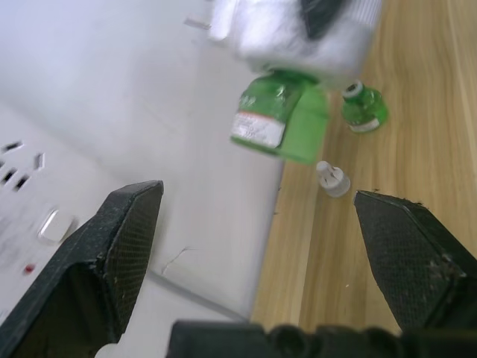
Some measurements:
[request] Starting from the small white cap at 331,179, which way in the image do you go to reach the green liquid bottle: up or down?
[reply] Up.
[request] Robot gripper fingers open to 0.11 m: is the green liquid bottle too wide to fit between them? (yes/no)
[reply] No.
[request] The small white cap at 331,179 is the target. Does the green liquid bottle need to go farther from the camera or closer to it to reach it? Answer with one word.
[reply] Farther.
